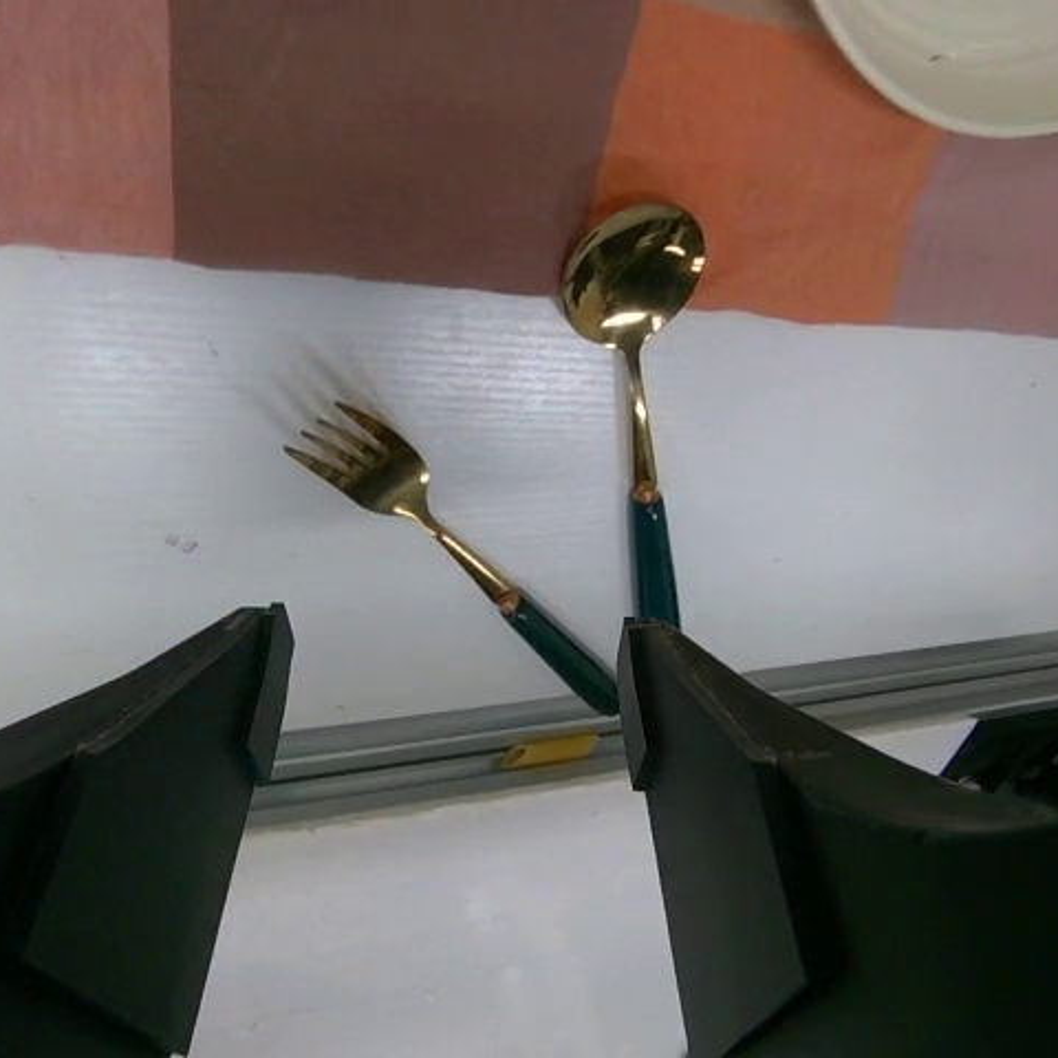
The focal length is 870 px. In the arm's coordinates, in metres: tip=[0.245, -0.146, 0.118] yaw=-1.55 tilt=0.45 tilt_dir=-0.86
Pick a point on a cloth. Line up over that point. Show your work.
Cloth: at (406, 142)
Where the gripper would land: (325, 386)
Offset right in the image ≈ 0.024 m
Offset up in the image ≈ 0.061 m
Image right, in the arm's axes = (cos(yaw), sin(yaw)) = (cos(-1.55), sin(-1.55)) = (0.021, -1.000)
Image up, in the arm's axes = (-sin(yaw), cos(yaw)) = (1.000, 0.021)
Move = offset right * image right + offset up * image up = 0.024 * (0.021, -1.000) + 0.061 * (1.000, 0.021) = (0.062, -0.023) m
Target = tip + move = (0.245, -0.146) + (0.062, -0.023) = (0.307, -0.169) m
Length of the move = sqrt(0.062^2 + (-0.023)^2) = 0.066 m
Already lined up (within 0.02 m)? 0.066 >= 0.02, so no
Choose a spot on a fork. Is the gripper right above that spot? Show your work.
Fork: at (366, 461)
Where the gripper would land: (325, 386)
Offset right in the image ≈ 0.009 m
Offset up in the image ≈ -0.025 m
Image right, in the arm's axes = (cos(yaw), sin(yaw)) = (cos(-1.55), sin(-1.55)) = (0.021, -1.000)
Image up, in the arm's axes = (-sin(yaw), cos(yaw)) = (1.000, 0.021)
Move = offset right * image right + offset up * image up = 0.009 * (0.021, -1.000) + (-0.025) * (1.000, 0.021) = (-0.025, -0.010) m
Target = tip + move = (0.245, -0.146) + (-0.025, -0.010) = (0.220, -0.156) m
Length of the move = sqrt((-0.025)^2 + (-0.010)^2) = 0.027 m
Lined up (within 0.02 m)? 0.027 >= 0.02, so no
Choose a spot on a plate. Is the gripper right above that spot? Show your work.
Plate: at (984, 67)
Where the gripper would land: (325, 386)
Offset right in the image ≈ 0.182 m
Offset up in the image ≈ 0.072 m
Image right, in the arm's axes = (cos(yaw), sin(yaw)) = (cos(-1.55), sin(-1.55)) = (0.021, -1.000)
Image up, in the arm's axes = (-sin(yaw), cos(yaw)) = (1.000, 0.021)
Move = offset right * image right + offset up * image up = 0.182 * (0.021, -1.000) + 0.072 * (1.000, 0.021) = (0.076, -0.180) m
Target = tip + move = (0.245, -0.146) + (0.076, -0.180) = (0.321, -0.326) m
Length of the move = sqrt(0.076^2 + (-0.180)^2) = 0.195 m
Lined up (within 0.02 m)? 0.195 >= 0.02, so no
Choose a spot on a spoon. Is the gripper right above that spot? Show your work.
Spoon: at (631, 274)
Where the gripper would land: (325, 386)
Offset right in the image ≈ 0.081 m
Offset up in the image ≈ 0.026 m
Image right, in the arm's axes = (cos(yaw), sin(yaw)) = (cos(-1.55), sin(-1.55)) = (0.021, -1.000)
Image up, in the arm's axes = (-sin(yaw), cos(yaw)) = (1.000, 0.021)
Move = offset right * image right + offset up * image up = 0.081 * (0.021, -1.000) + 0.026 * (1.000, 0.021) = (0.028, -0.080) m
Target = tip + move = (0.245, -0.146) + (0.028, -0.080) = (0.273, -0.226) m
Length of the move = sqrt(0.028^2 + (-0.080)^2) = 0.085 m
Lined up (within 0.02 m)? 0.085 >= 0.02, so no
